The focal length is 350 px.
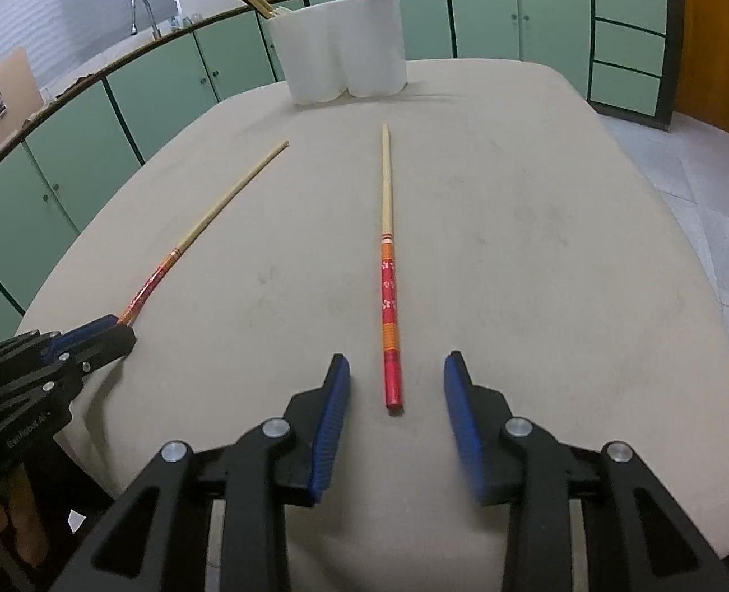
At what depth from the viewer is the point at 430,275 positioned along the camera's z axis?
0.156 m

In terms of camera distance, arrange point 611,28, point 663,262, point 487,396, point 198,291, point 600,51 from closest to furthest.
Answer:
point 487,396 → point 663,262 → point 198,291 → point 611,28 → point 600,51

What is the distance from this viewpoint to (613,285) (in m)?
0.128

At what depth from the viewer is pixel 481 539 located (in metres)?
0.083

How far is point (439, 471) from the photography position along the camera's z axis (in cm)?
10.1

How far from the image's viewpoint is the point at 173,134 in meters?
1.309

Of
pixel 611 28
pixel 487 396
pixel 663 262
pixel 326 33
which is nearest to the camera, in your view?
pixel 487 396

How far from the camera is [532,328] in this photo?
0.127 metres

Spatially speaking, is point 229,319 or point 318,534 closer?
point 318,534

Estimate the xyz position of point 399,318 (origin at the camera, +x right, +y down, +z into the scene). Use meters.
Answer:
(0.015, 0.009, 0.145)

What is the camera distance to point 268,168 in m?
0.268

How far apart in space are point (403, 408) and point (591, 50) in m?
1.830

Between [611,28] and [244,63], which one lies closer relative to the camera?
[611,28]

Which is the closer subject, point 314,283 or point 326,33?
point 314,283

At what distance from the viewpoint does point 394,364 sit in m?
0.127

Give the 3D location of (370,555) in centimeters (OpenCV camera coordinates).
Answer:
(0.0, 8.3, 8.7)

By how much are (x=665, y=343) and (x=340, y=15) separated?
38.6 centimetres

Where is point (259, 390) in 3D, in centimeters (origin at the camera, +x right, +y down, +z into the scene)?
(-4.4, 4.0, 13.7)

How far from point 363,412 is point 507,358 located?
58 mm

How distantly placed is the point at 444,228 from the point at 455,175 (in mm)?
54

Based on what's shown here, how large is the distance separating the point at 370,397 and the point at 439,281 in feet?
0.202

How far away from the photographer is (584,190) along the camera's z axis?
0.568ft

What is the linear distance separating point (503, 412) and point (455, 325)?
2.19 inches
